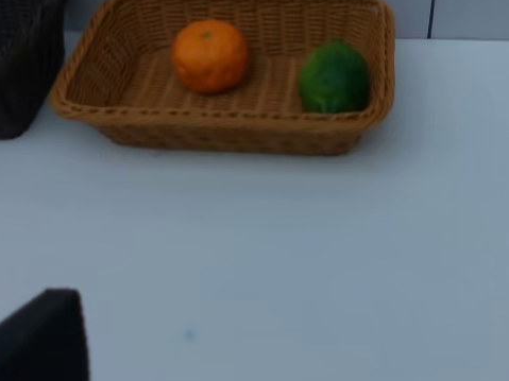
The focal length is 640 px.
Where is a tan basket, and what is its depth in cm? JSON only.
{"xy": [227, 131], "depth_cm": 54.0}
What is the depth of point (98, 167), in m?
0.58
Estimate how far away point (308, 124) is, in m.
0.51
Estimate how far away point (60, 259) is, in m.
0.51
